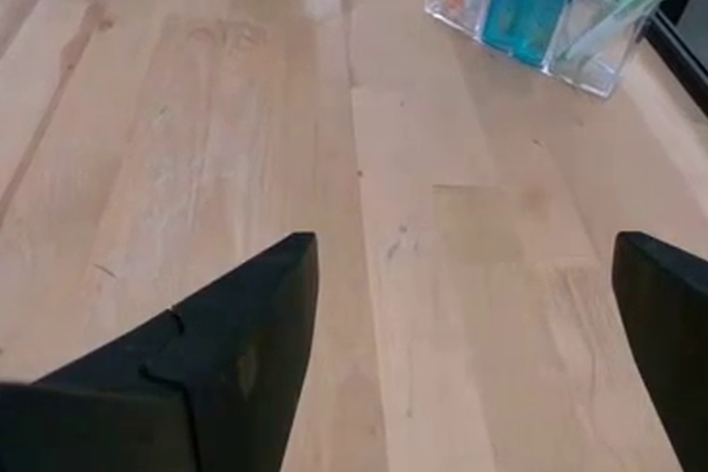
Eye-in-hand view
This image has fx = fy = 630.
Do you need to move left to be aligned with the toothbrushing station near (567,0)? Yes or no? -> no
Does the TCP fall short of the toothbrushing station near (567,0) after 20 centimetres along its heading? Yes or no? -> yes
